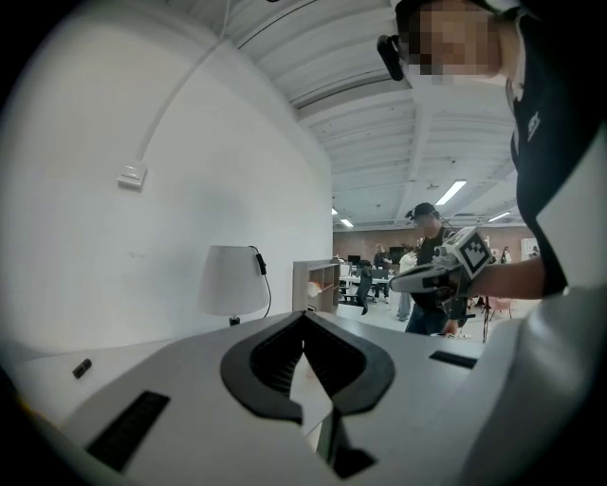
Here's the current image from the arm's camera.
(1) Could you tell me how far apart the point at 275,124 and the point at 287,166 really are?
1) 36.0 cm
2) 77.1 cm
Solution: 1
(2) How far apart are the point at 355,167 and the point at 290,121 in real space, point to point?
1) 287.9 cm
2) 85.2 cm
3) 156.7 cm
Solution: 3
(3) the point at 290,121 vs the point at 355,167, which is further away
1) the point at 355,167
2) the point at 290,121
Solution: 1
